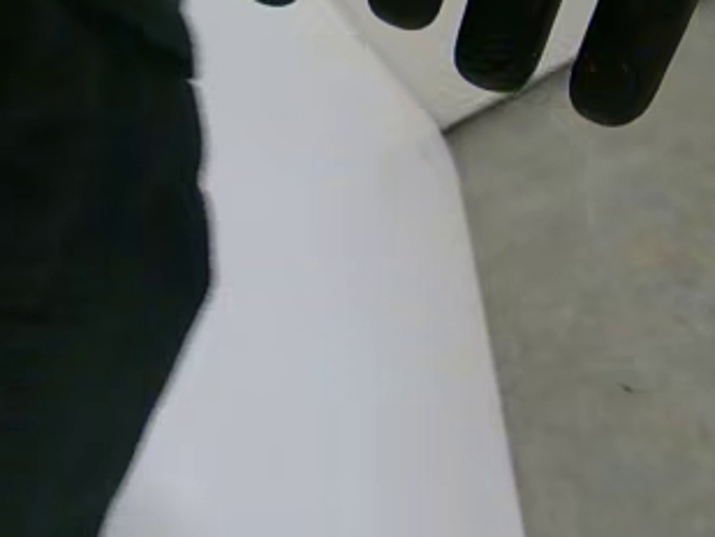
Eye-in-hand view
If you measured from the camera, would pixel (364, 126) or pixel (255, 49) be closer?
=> pixel (255, 49)
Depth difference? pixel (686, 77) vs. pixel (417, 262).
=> 11.2 cm
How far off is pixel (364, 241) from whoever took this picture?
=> 64.5 cm
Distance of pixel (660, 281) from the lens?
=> 74.0 cm
